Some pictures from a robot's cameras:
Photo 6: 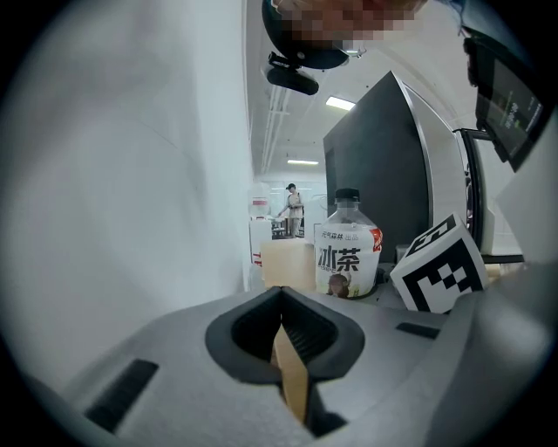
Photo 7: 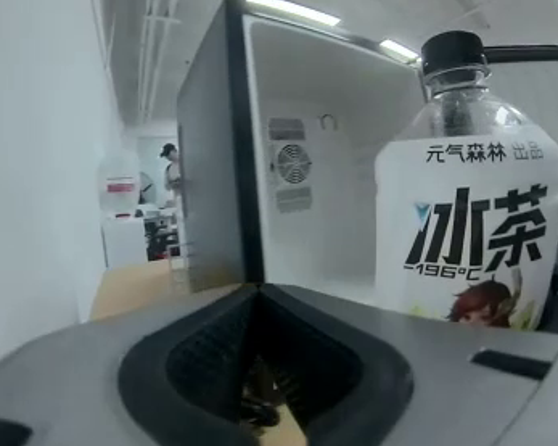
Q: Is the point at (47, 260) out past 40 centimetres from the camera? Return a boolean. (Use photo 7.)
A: True
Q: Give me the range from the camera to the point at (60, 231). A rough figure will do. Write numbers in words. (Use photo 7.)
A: Ninety-nine centimetres
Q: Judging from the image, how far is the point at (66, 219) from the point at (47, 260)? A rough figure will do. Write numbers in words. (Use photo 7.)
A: Forty-two centimetres
